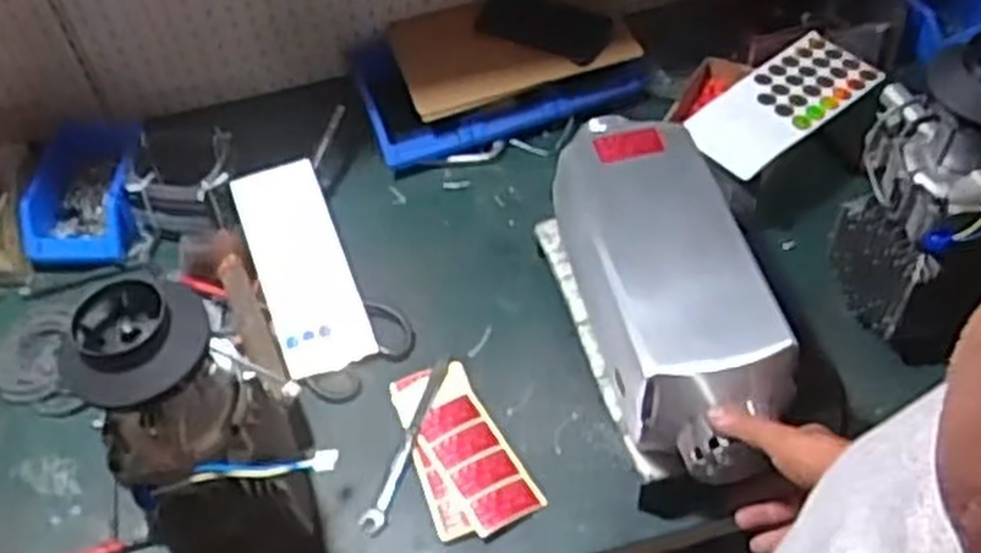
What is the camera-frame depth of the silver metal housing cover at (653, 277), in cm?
91.1
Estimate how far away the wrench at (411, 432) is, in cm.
96.4
